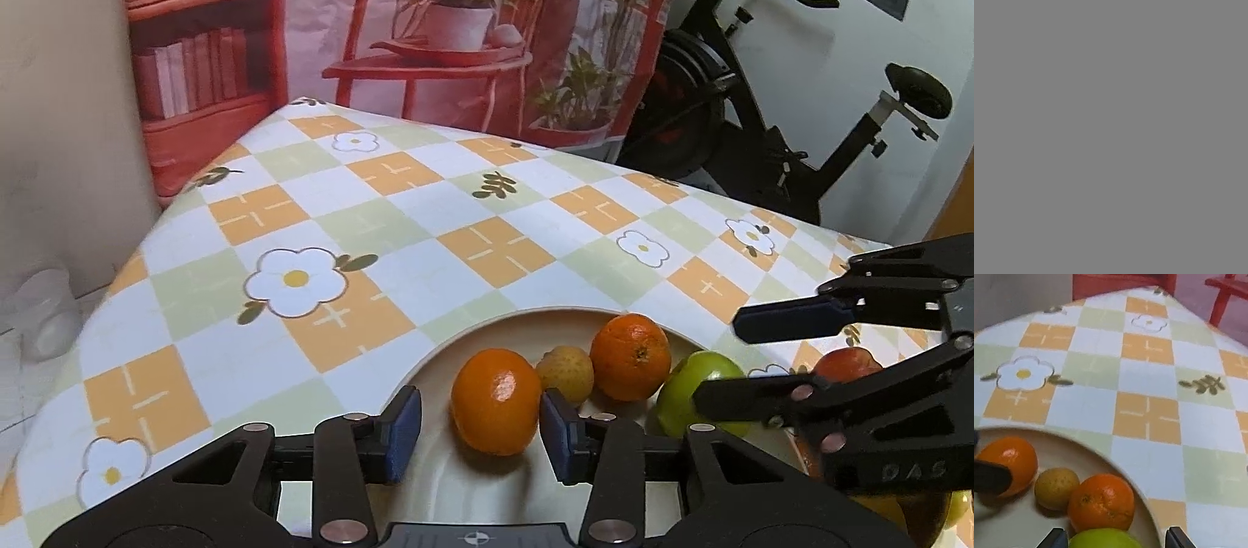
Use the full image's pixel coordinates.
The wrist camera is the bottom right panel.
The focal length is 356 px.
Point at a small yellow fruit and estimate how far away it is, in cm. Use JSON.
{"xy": [1055, 488], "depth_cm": 21.1}
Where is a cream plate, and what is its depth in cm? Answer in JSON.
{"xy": [1128, 481], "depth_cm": 21.5}
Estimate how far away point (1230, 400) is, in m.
0.325
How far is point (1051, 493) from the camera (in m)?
0.211
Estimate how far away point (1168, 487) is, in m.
0.250
